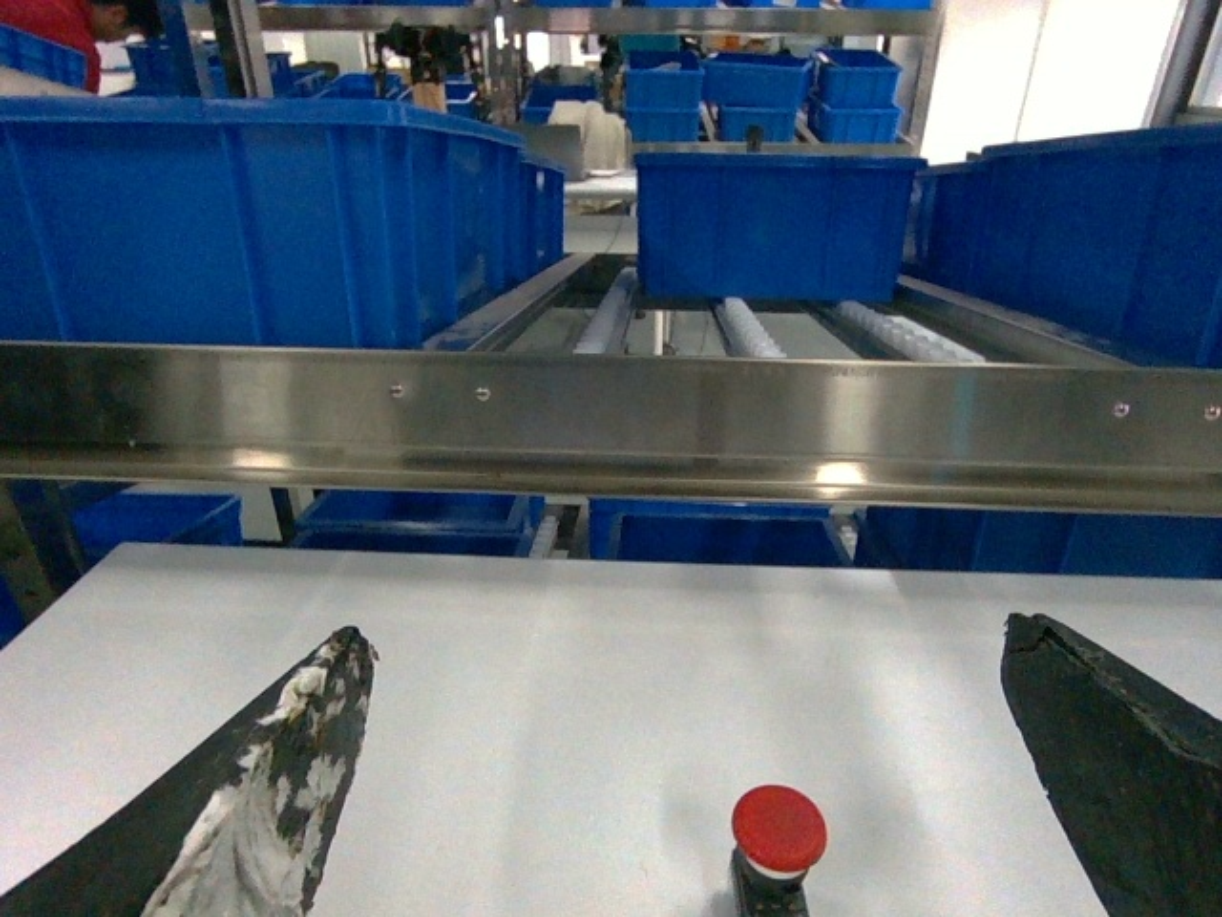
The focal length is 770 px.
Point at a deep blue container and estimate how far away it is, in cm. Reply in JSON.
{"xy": [176, 511], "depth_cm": 132.3}
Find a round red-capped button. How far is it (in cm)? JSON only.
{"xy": [778, 822], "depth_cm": 31.3}
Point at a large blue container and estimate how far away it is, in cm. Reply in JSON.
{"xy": [821, 228], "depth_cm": 92.5}
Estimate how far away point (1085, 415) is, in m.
0.49
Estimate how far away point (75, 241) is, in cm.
48.7
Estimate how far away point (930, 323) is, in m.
0.86
